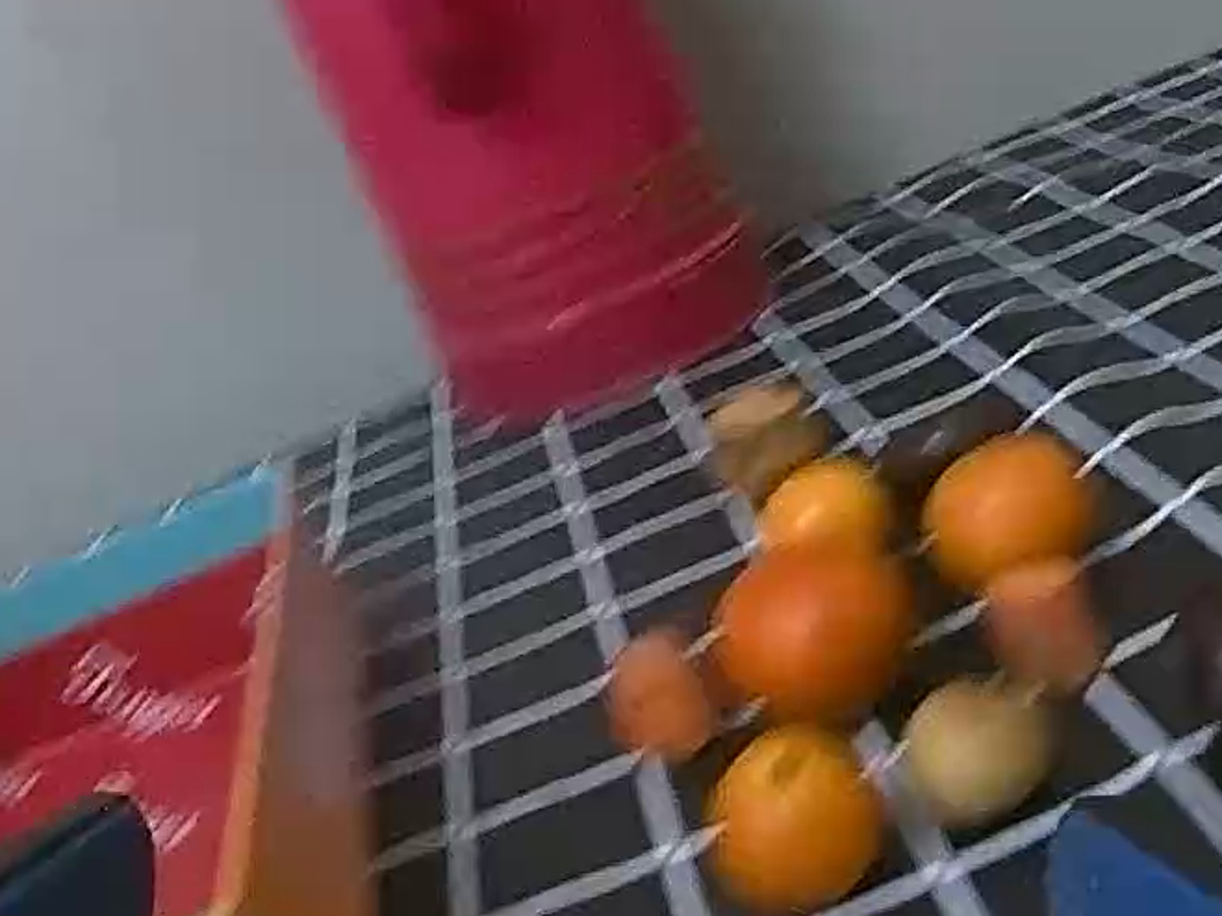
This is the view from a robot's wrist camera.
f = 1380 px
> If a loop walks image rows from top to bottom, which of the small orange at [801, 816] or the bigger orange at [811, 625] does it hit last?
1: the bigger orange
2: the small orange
2
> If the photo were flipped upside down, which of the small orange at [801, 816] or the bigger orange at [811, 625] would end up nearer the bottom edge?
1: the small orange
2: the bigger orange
2
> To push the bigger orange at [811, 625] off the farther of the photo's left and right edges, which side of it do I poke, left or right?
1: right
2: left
1
